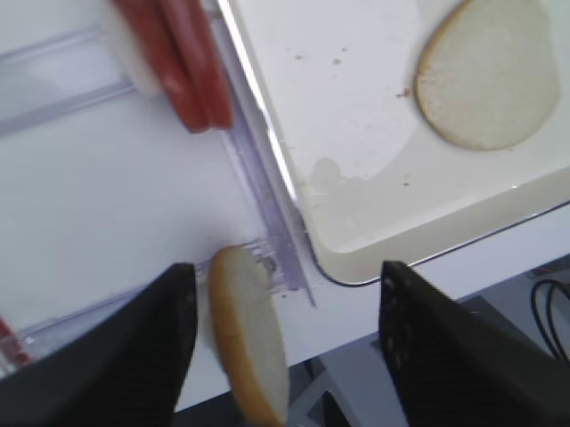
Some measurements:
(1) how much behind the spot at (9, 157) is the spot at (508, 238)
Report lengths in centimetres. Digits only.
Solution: 8.8
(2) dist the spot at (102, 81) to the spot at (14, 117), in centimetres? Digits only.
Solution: 4.6
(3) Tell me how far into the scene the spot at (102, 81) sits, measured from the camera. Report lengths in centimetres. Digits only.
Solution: 21.9
